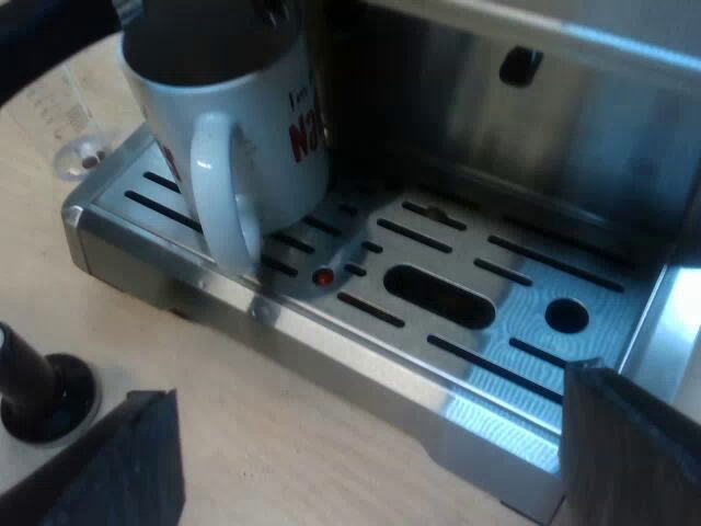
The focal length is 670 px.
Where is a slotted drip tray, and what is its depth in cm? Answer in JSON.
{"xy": [490, 301], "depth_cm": 31.7}
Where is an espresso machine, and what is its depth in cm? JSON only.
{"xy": [502, 236], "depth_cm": 33.8}
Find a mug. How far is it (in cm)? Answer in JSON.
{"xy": [203, 112], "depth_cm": 27.6}
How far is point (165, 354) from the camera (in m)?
0.378
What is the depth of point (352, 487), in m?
0.328
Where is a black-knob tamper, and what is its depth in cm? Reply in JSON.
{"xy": [49, 393], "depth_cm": 34.4}
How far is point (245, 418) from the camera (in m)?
0.352
